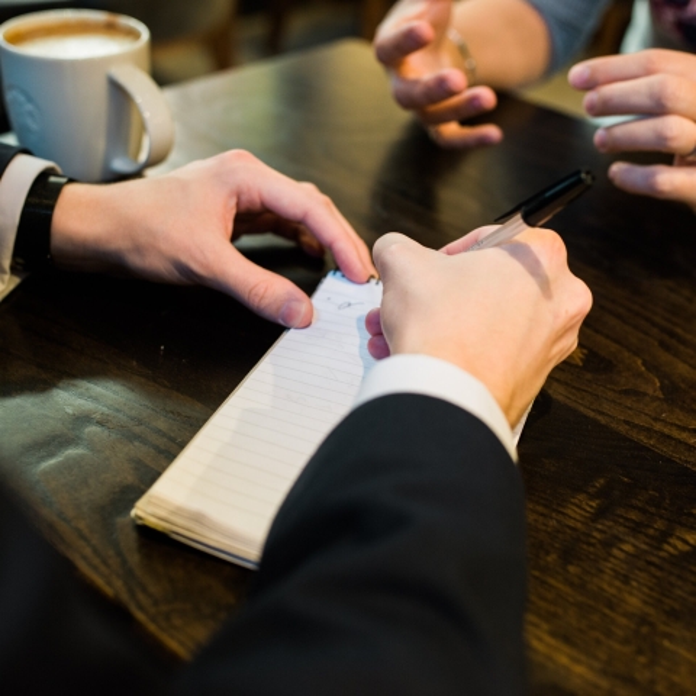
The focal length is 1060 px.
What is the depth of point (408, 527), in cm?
41.8
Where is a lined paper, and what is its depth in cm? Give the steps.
Pixel: (268, 431)
Edge pixels: (184, 541), (379, 283)
Size in the image = √((379 - 184)² + (541 - 283)²) = 323 px
Physical size ≈ 15.4 cm
Depth = focal length × physical size / size in the image = 1060 × 15.4 / 323 = 50.5 cm
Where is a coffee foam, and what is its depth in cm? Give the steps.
Pixel: (73, 39)
Edge pixels: (6, 39), (138, 38)
Size in the image = √((138 - 6)² + (39 - 38)²) = 132 px
Physical size ≈ 9.1 cm
Depth = focal length × physical size / size in the image = 1060 × 9.1 / 132 = 73.1 cm
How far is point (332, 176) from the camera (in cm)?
74.6
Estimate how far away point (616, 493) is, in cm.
50.6
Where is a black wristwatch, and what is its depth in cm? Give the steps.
Pixel: (38, 222)
Edge pixels: (25, 270), (51, 171)
Size in the image = √((51 - 25)² + (270 - 171)²) = 102 px
Physical size ≈ 5.9 cm
Depth = focal length × physical size / size in the image = 1060 × 5.9 / 102 = 61.3 cm
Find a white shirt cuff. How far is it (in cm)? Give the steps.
Pixel: (438, 389)
Edge pixels: (373, 367), (506, 419)
Size in the image = √((506 - 373)² + (419 - 367)²) = 143 px
Physical size ≈ 6.3 cm
Depth = focal length × physical size / size in the image = 1060 × 6.3 / 143 = 46.7 cm
